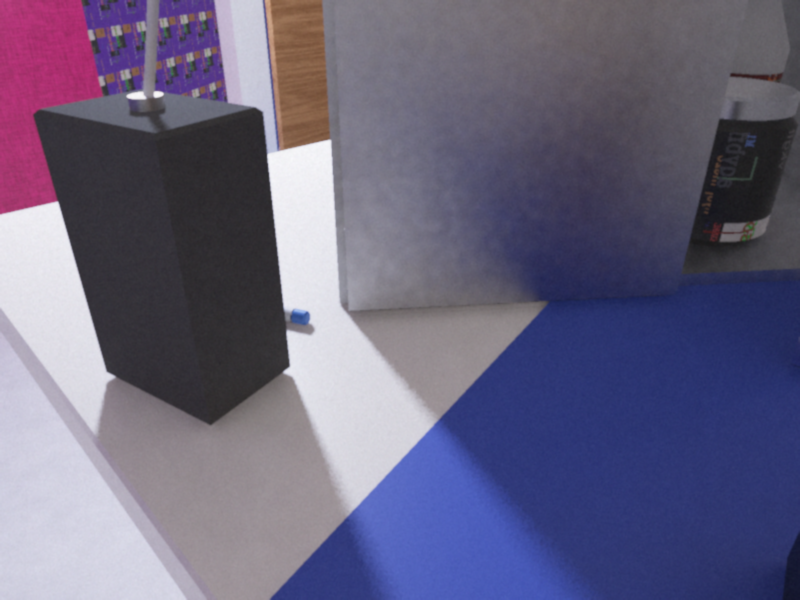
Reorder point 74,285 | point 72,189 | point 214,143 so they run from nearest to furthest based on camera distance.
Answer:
1. point 214,143
2. point 72,189
3. point 74,285

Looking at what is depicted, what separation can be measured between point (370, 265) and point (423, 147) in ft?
0.235

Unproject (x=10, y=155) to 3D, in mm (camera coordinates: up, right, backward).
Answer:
(461, -1242, -1979)

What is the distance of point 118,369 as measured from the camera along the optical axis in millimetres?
301

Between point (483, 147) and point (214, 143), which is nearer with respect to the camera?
point (214, 143)

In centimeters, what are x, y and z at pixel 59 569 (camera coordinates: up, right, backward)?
(-46.6, -58.9, -107.3)

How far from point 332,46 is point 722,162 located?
256 millimetres

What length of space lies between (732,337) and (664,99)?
0.439ft

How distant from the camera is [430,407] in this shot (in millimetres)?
290

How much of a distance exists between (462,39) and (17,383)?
1.615 meters

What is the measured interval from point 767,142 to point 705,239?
0.070 meters

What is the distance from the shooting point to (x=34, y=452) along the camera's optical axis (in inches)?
52.15

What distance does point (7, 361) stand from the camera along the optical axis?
1620 mm

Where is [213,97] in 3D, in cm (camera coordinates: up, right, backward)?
(131.6, -121.2, -403.2)

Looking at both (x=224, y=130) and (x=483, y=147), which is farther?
(x=483, y=147)

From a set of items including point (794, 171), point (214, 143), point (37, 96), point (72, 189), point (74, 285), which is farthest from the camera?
point (37, 96)

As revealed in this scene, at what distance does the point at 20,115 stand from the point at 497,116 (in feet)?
6.960

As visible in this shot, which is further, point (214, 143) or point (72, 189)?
point (72, 189)

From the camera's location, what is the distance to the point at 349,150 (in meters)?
0.315

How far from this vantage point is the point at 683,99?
31.9 cm

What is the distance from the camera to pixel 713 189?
1.320 ft

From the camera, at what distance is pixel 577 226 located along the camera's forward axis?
1.142 ft

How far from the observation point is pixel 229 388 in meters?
0.279
